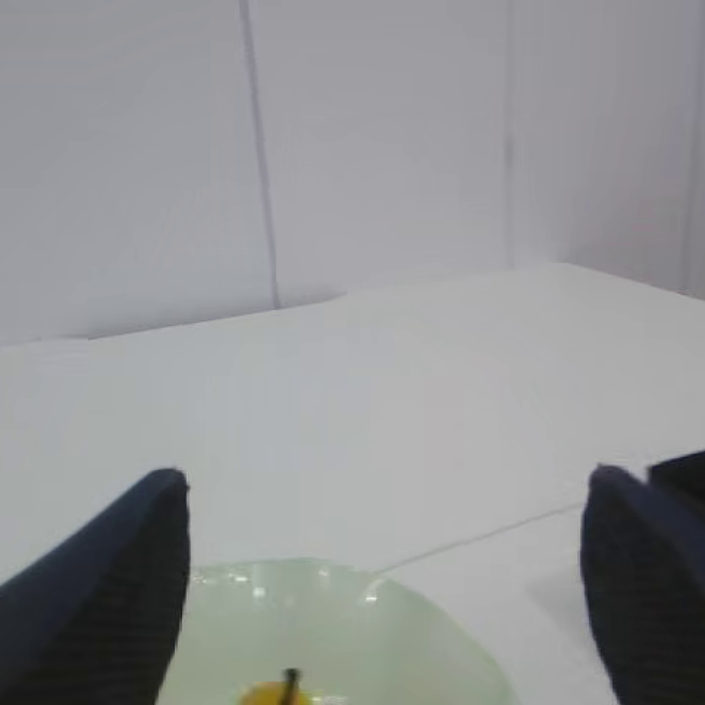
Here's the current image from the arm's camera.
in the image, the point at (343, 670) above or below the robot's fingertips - below
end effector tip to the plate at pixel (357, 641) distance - 254 mm
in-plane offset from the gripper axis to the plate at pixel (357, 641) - left 9 mm, down 190 mm
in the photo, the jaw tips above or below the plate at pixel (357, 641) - above
